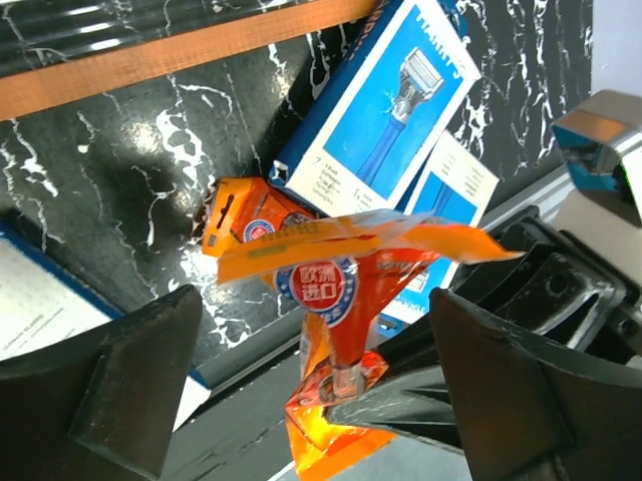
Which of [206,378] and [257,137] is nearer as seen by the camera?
[257,137]

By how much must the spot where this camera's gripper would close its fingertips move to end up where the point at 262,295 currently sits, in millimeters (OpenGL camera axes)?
(-53, -27, -205)

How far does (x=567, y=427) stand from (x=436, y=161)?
13.50 inches

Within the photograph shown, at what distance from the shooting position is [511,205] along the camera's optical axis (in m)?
0.519

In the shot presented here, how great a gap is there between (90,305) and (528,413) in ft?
0.845

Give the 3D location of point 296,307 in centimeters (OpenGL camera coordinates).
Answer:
(-2.5, -6.0, -37.6)

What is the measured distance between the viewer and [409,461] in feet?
1.664

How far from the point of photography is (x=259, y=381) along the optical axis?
37.4 centimetres

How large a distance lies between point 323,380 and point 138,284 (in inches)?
8.43

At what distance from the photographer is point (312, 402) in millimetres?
143

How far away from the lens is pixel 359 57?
0.295m

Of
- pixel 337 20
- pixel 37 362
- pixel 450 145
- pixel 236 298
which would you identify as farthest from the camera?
pixel 450 145

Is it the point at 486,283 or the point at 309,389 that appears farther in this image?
the point at 486,283

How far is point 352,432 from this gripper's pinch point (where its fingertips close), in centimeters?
8.5

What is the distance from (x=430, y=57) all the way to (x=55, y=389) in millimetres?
345

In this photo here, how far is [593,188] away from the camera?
0.163 metres

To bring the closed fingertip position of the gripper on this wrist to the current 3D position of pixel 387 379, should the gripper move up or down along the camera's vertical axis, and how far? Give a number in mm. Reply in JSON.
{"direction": "down", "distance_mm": 39}

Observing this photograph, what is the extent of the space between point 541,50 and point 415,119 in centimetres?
26.5

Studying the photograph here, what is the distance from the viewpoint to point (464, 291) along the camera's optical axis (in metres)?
0.185

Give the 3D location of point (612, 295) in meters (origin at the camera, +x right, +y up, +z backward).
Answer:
(0.103, -0.018, -0.137)

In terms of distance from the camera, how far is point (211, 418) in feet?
1.166

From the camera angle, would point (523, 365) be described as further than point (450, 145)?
No

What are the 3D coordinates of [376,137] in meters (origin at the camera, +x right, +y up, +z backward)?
(0.046, 0.090, -0.329)

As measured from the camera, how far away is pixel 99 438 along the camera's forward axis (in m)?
0.078

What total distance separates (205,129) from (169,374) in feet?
0.731

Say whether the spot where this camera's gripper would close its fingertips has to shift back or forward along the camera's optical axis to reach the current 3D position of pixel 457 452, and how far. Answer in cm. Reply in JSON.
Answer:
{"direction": "forward", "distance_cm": 3.2}

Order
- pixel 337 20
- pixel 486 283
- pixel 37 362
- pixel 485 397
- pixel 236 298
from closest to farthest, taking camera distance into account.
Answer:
1. pixel 37 362
2. pixel 485 397
3. pixel 486 283
4. pixel 337 20
5. pixel 236 298
